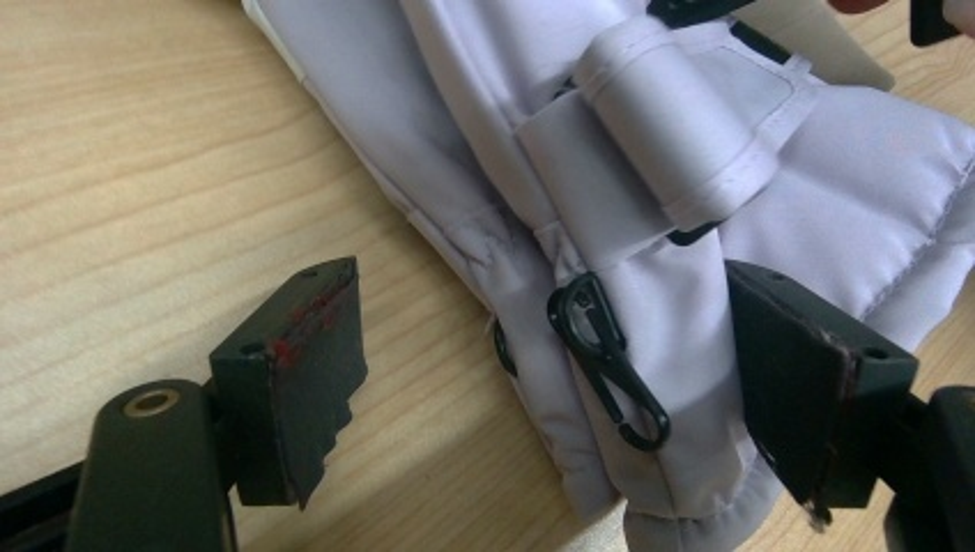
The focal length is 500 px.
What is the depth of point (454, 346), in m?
0.112
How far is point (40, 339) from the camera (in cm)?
9.0
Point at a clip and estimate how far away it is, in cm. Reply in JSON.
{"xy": [603, 357], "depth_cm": 8.0}
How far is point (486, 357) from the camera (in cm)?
11.3
